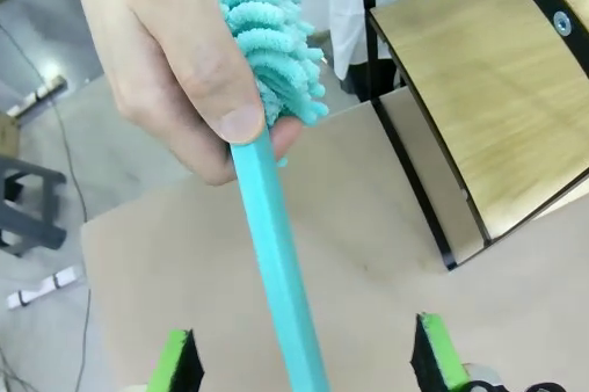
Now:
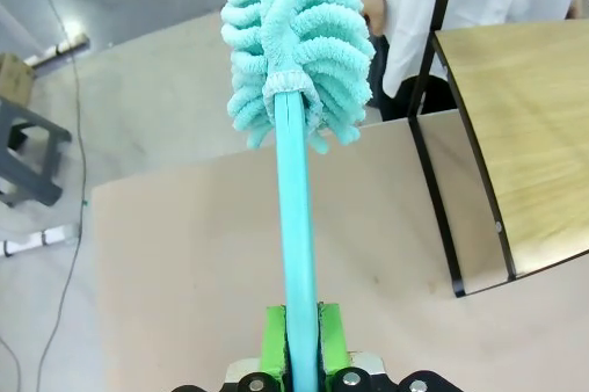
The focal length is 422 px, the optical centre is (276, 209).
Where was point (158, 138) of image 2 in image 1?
[149, 164]
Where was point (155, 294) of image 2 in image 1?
[155, 317]
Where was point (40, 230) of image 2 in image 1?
[51, 274]
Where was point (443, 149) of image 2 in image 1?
[411, 123]
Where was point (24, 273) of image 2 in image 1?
[43, 318]
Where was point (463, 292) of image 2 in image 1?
[454, 264]
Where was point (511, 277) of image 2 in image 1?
[487, 242]
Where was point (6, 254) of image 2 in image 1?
[22, 304]
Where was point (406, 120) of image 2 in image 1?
[369, 102]
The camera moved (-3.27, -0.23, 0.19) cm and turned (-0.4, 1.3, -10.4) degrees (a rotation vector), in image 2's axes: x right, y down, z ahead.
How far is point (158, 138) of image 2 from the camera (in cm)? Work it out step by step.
Match in image 1: (149, 164)
Lens distortion: small
Corrected for the turn = (149, 164) rotated by (0.4, -1.3, 10.4) degrees = (149, 137)
Parallax in x = 149 - 158 = -9 px, too small to triangulate
Depth by eye ≈ 156.8 cm
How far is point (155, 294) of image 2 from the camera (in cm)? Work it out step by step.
Match in image 1: (155, 317)
Lens distortion: too large to triangulate
Depth by eye ≈ 44.9 cm
